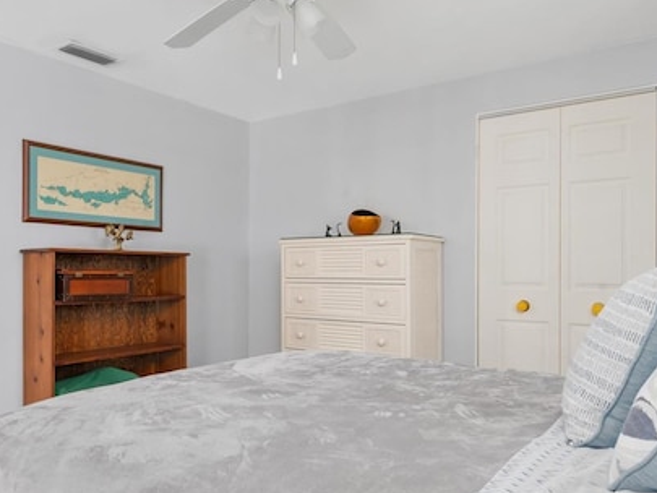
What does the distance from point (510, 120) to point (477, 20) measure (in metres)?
0.92

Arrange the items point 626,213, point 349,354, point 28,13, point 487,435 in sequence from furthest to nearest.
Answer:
point 626,213
point 28,13
point 349,354
point 487,435

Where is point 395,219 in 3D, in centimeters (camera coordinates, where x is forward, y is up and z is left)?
(415, 19, -47)

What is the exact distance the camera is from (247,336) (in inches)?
190

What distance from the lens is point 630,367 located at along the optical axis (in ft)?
3.53

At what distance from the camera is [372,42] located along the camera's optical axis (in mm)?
3294

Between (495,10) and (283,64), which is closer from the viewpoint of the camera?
(495,10)

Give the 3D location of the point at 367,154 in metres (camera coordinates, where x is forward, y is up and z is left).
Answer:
(4.29, 0.68, -0.28)

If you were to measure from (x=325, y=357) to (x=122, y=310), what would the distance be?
205 centimetres

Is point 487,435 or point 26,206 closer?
point 487,435

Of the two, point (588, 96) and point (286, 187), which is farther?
point (286, 187)

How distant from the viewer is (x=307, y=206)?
4570 mm

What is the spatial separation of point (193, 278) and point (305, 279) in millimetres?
957

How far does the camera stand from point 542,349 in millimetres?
3566

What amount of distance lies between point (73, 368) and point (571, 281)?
10.2 feet

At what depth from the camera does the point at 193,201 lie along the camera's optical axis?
4.36 m

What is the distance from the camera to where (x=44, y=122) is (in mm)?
3348

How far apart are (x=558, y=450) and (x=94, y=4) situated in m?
2.77

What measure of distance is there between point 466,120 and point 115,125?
2342 millimetres

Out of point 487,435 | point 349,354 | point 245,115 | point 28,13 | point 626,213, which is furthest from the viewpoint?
point 245,115

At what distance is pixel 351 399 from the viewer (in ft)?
5.02

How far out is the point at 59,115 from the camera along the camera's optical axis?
3430mm

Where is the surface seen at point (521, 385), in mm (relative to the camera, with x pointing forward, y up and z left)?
(1763, -425, -587)
